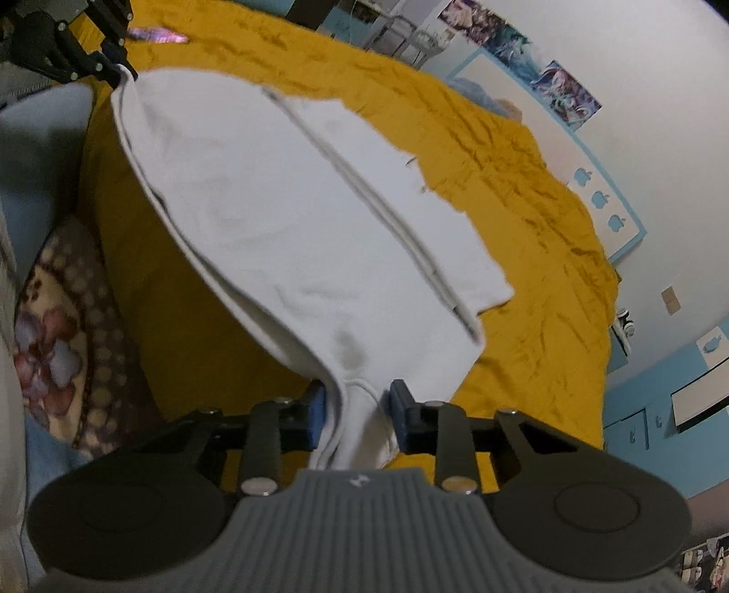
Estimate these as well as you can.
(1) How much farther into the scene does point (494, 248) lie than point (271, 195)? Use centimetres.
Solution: ~39.9 cm
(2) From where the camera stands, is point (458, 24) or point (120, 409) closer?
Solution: point (120, 409)
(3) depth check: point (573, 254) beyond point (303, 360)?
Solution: yes
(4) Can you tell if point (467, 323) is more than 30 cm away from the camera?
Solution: yes
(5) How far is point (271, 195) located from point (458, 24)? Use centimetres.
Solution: ~247.2 cm
